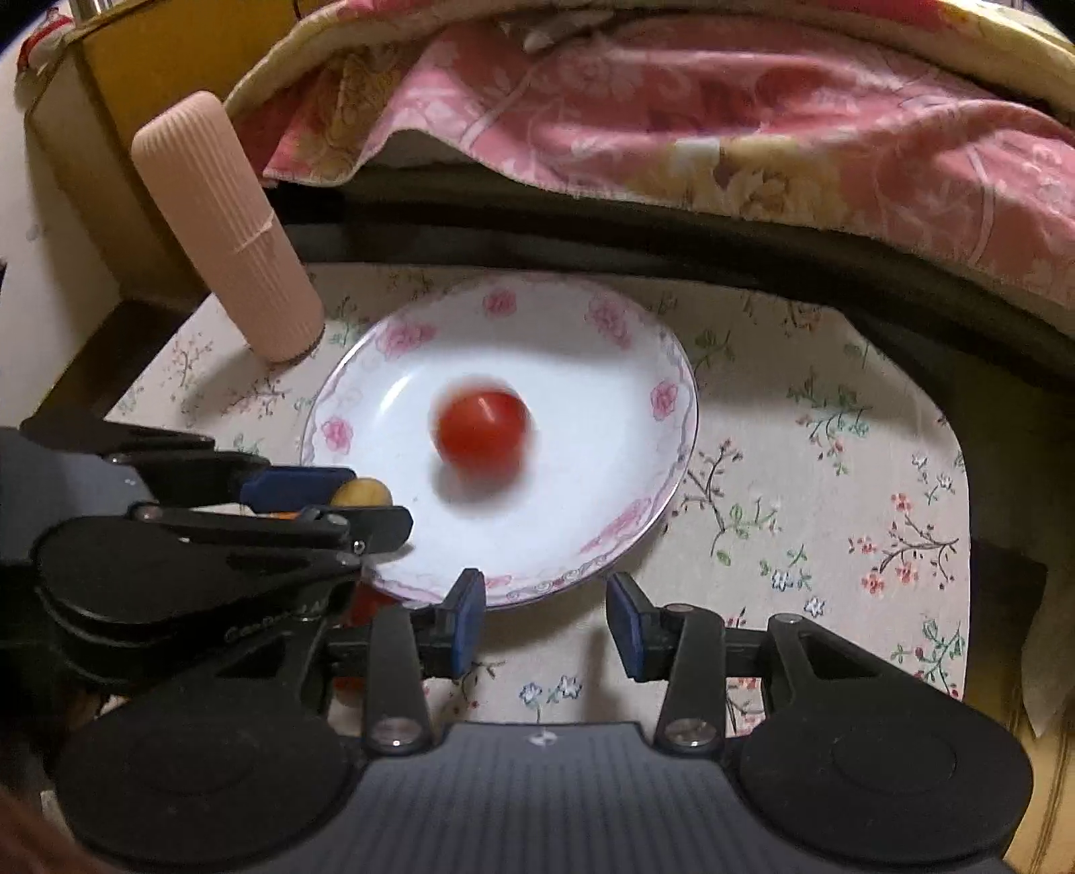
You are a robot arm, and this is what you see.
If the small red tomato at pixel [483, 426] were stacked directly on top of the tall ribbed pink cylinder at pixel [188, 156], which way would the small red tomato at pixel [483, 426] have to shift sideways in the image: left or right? left
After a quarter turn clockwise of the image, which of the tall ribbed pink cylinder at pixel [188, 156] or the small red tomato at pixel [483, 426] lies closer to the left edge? the small red tomato
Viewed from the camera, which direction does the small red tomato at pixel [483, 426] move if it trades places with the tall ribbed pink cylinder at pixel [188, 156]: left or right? left
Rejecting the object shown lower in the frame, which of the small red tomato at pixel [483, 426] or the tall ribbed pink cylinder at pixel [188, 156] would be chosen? the tall ribbed pink cylinder
